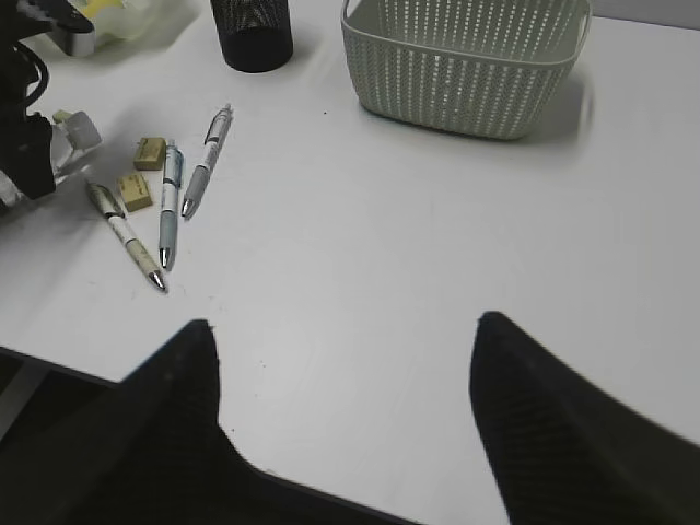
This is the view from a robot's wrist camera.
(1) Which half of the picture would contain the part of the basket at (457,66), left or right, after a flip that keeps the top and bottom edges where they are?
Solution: left
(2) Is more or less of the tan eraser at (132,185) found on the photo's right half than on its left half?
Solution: less
